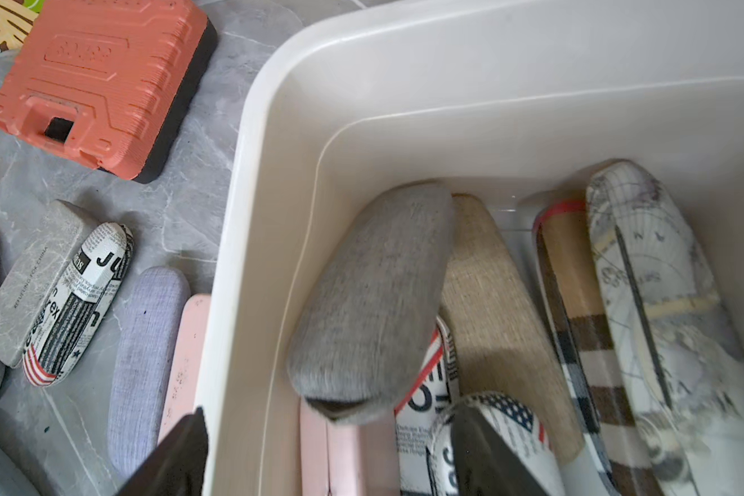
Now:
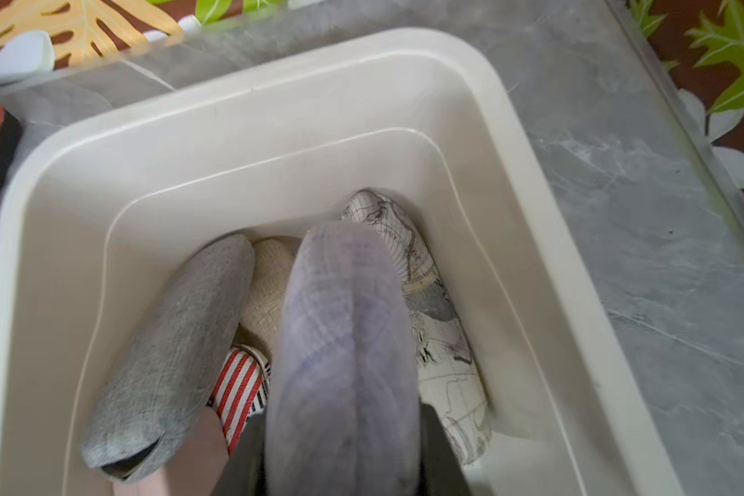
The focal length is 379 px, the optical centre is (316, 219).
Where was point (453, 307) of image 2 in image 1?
[742, 344]
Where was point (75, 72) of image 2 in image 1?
out of view
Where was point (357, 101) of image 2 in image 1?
[728, 25]
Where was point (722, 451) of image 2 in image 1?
out of view
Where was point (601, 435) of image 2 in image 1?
out of view
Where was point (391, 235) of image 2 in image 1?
[674, 227]
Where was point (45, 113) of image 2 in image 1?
[239, 26]
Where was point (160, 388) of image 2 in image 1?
[382, 338]
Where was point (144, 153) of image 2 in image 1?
[394, 65]
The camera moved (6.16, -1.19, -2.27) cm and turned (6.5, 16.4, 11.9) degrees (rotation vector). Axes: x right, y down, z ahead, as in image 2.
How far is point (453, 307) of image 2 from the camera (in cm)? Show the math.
Match in image 1: (742, 344)
Lens distortion: small, but non-square pixels can throw off triangulation
Depth ≈ 23.9 cm
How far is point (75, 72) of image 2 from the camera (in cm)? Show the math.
Match in image 1: out of view, so can't triangulate
Depth ≈ 45.0 cm
